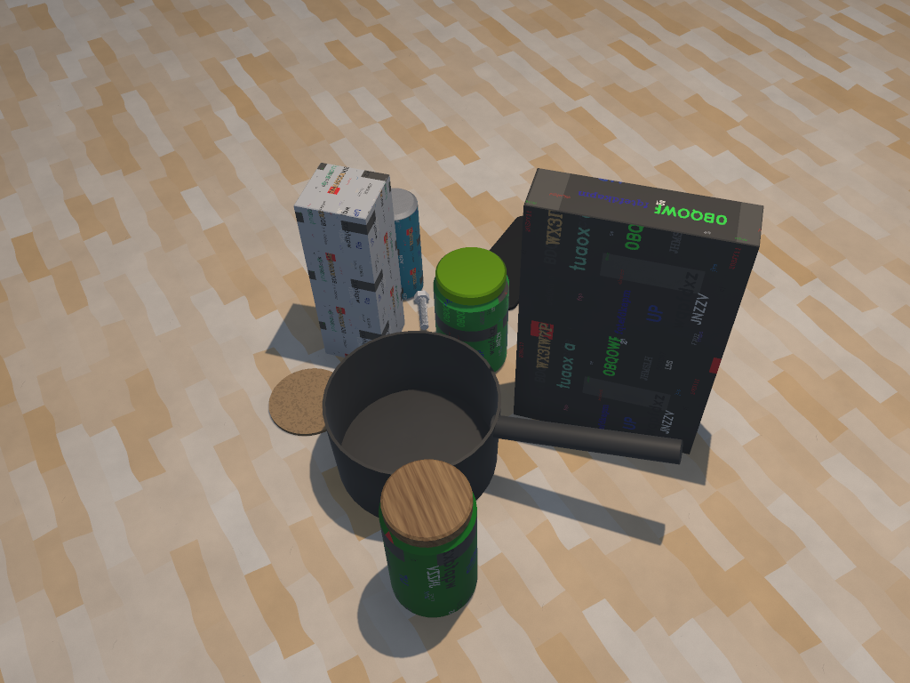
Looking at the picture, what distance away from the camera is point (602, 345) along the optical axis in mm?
793

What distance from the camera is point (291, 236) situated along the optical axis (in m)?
1.106

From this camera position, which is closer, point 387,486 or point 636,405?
point 387,486

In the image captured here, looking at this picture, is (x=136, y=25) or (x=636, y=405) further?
(x=136, y=25)

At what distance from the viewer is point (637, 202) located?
0.692m

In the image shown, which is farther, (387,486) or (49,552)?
(49,552)

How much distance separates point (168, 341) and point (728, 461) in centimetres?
63.3

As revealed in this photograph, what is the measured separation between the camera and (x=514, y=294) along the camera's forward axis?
3.342ft

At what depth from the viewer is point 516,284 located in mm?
1030

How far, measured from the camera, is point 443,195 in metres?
1.151

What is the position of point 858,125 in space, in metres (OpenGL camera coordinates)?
(0.576, 0.307, -1.226)

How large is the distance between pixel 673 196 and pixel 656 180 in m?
0.484

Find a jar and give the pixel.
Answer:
(430, 537)

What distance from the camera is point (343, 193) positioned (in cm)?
81.9

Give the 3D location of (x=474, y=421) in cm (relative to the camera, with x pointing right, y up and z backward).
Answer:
(2.0, -8.4, -90.8)

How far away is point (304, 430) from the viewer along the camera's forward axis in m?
0.906

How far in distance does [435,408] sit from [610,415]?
0.610ft

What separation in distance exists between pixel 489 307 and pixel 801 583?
1.274ft
